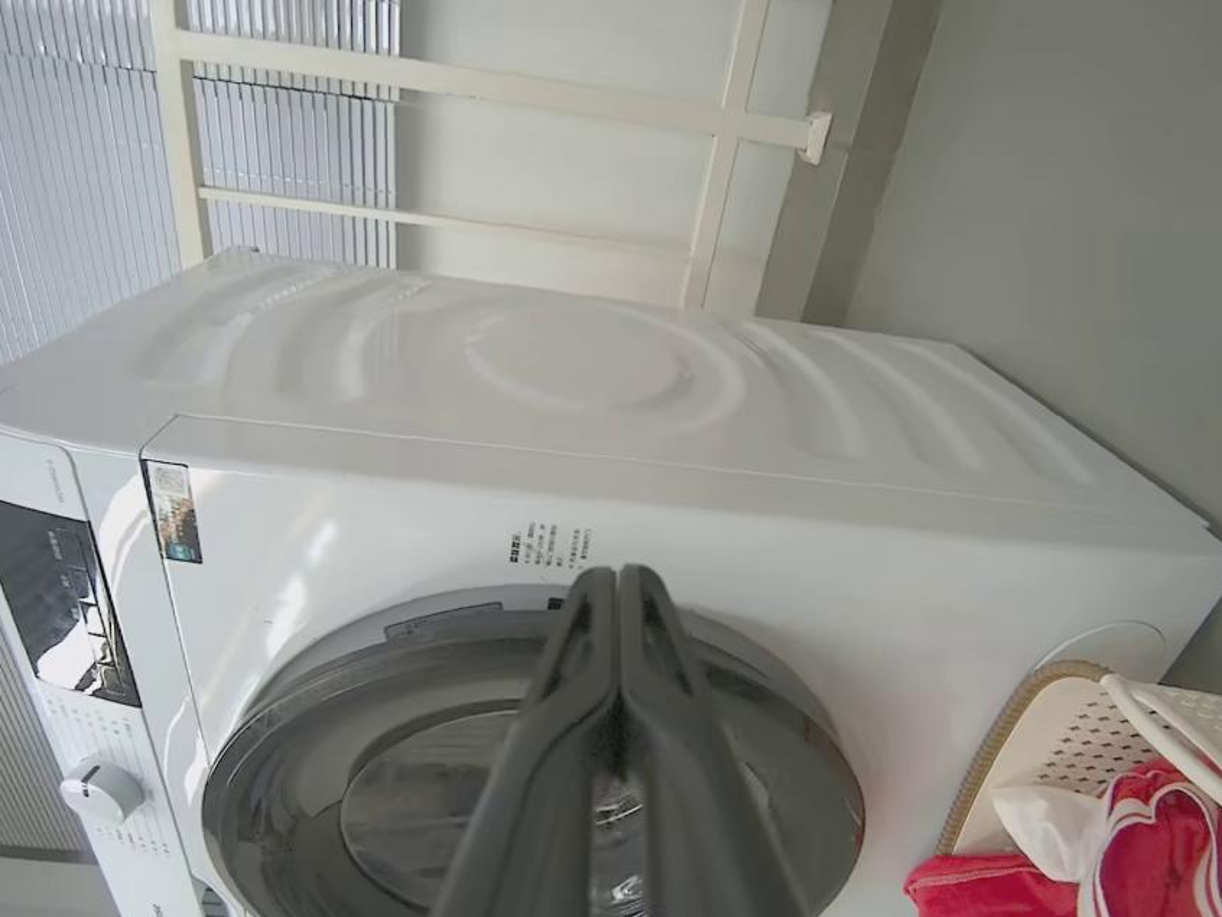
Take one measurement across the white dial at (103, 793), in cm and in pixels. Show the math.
True size ≈ 5.3 cm
Endpoints: (72, 770), (130, 813)
Size in pixels = sqrt((130 - 72)^2 + (813 - 770)^2) = 72 px
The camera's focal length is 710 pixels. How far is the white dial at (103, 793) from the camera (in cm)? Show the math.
Distance = focal length * true size / size in pixels = 710 * 5.3 / 72 = 52.3 cm
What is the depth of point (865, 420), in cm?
57.5
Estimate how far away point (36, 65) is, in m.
1.114
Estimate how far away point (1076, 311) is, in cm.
66.8
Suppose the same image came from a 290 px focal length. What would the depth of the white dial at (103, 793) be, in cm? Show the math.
Distance = focal length * true size / size in pixels = 290 * 5.3 / 72 = 21.3 cm
